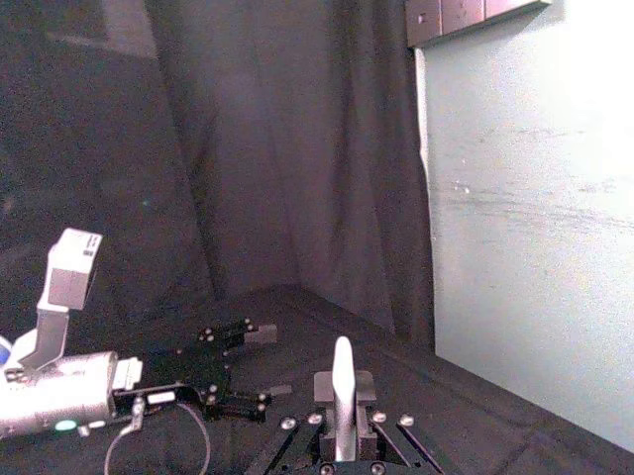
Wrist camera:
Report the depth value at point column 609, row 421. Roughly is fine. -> 0.66 metres
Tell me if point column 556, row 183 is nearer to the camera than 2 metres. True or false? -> true
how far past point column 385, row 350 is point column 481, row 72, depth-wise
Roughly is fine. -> 0.14 metres
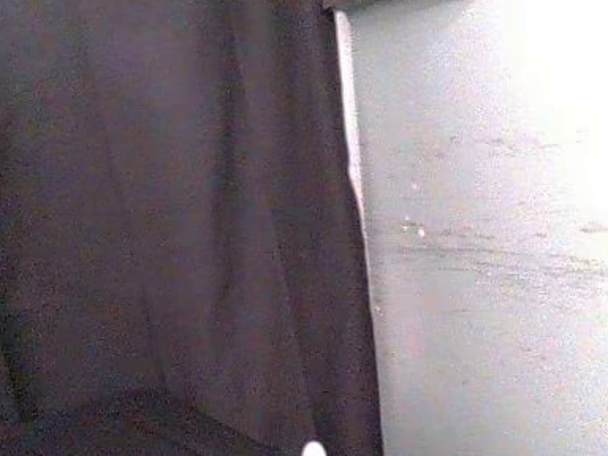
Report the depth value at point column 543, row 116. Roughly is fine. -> 0.68 metres
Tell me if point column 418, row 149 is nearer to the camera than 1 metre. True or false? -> true
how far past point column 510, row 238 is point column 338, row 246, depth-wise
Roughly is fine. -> 0.14 metres
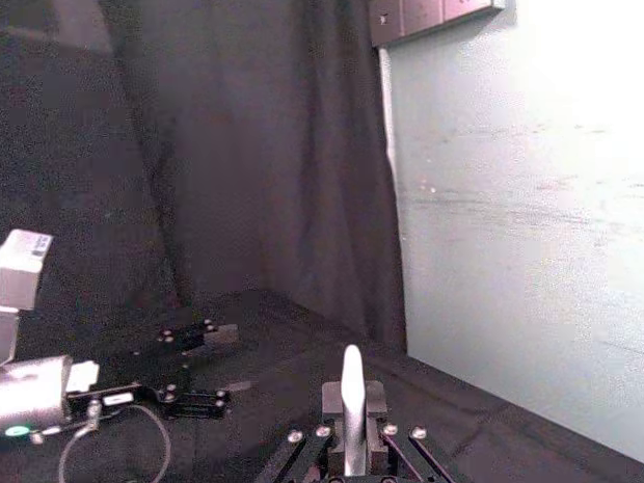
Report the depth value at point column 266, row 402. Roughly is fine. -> 0.51 metres
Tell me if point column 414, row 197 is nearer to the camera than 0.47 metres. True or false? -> false
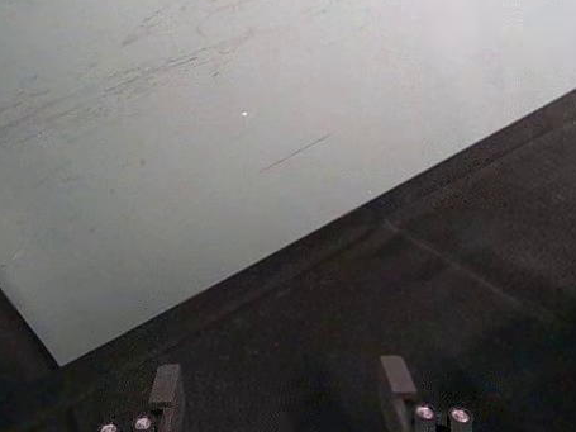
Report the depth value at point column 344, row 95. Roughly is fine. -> 0.76 metres
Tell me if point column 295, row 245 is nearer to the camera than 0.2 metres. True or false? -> false
